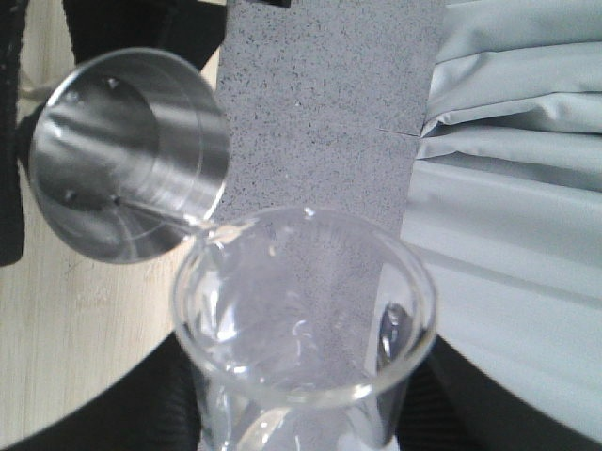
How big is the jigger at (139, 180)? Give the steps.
True size ~ 4.4 cm
Edge pixels: (86, 63), (171, 248)
Size in the image = sqrt((171 - 86)**2 + (248 - 63)**2) = 204 px
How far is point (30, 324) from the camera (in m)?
0.228
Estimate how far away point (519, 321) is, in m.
0.511
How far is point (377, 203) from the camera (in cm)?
50.9
